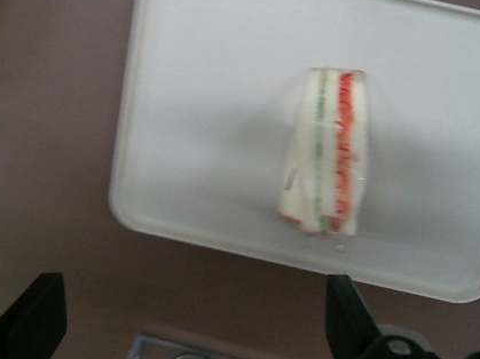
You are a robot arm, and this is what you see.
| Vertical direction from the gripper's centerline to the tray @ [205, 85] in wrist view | up |
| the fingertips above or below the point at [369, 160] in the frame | below |
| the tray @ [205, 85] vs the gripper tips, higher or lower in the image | higher |
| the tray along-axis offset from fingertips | 25.1 cm |
